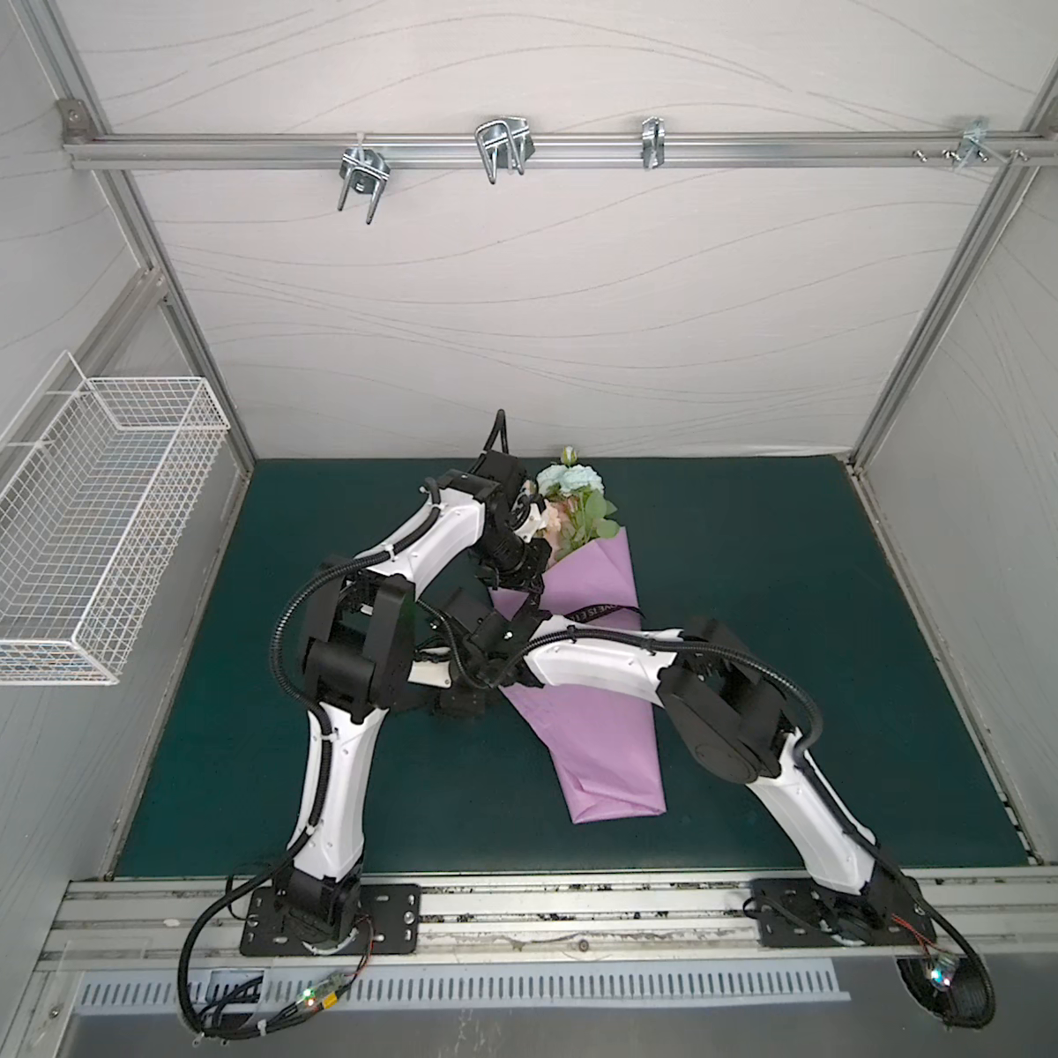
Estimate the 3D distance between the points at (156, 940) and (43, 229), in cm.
84.2
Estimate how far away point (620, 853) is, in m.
0.812
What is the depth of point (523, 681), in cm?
68.6
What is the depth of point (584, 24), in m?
0.738
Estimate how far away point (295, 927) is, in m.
0.690
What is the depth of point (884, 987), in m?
0.715
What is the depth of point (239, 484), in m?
1.235
